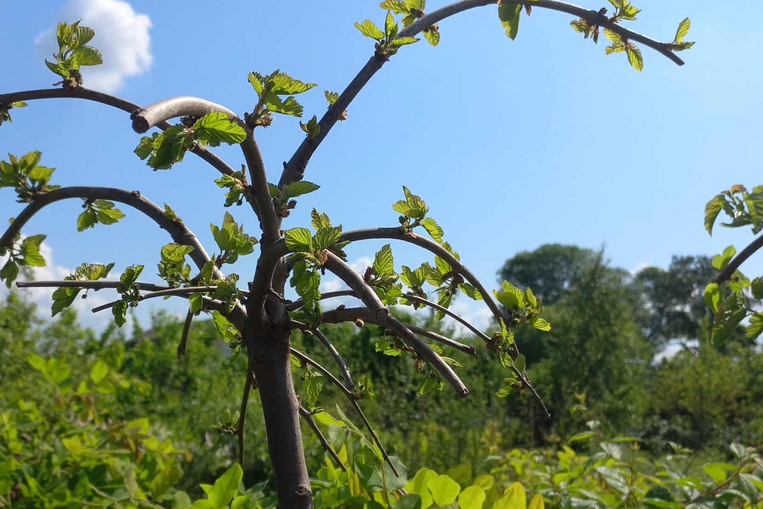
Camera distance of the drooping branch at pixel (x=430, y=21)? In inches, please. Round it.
Somewhere near 33 in.
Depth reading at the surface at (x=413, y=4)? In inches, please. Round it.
It's 34 in away.
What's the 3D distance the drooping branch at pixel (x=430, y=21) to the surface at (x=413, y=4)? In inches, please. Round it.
1 in or so.
